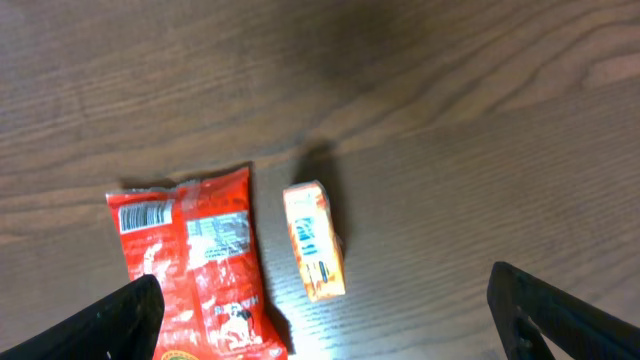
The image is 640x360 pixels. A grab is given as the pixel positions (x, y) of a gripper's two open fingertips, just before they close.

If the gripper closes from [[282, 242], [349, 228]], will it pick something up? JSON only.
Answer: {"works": true}

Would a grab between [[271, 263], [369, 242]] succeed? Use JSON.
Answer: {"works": true}

